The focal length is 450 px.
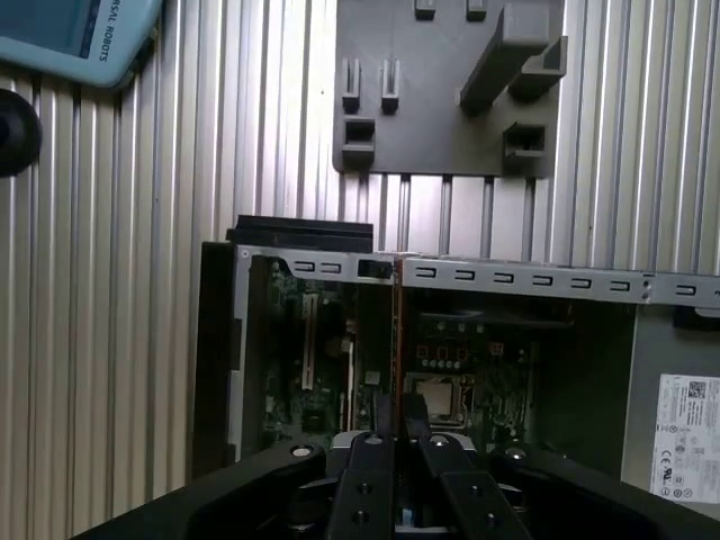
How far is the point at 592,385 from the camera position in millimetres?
312

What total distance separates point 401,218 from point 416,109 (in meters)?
0.102

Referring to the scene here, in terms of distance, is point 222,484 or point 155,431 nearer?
point 222,484

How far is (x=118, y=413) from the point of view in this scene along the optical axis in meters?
0.432

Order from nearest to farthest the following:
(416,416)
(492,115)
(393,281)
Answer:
(416,416) < (393,281) < (492,115)

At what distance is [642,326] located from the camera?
10.45 inches

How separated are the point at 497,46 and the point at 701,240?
290 millimetres

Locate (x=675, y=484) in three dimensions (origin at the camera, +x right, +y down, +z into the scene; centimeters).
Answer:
(19.3, 12.9, 27.0)

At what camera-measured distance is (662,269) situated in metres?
0.417

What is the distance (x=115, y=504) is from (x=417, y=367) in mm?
331

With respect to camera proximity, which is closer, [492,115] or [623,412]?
[623,412]

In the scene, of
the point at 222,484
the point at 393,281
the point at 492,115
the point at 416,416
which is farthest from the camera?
the point at 492,115

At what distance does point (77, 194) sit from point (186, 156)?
11.6 centimetres

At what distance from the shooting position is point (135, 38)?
1.263 ft

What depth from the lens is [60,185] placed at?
1.399ft

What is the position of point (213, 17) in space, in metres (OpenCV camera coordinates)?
(-0.140, -0.244, 0.417)

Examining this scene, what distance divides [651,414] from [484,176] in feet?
0.784

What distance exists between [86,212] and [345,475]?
1.421 feet

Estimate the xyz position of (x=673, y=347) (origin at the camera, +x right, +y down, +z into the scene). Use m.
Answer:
(0.189, 0.044, 0.265)

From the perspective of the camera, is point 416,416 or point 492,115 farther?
point 492,115

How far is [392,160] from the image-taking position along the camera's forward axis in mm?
415

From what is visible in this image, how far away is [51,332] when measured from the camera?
1.425 ft

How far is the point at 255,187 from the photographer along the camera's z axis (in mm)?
422
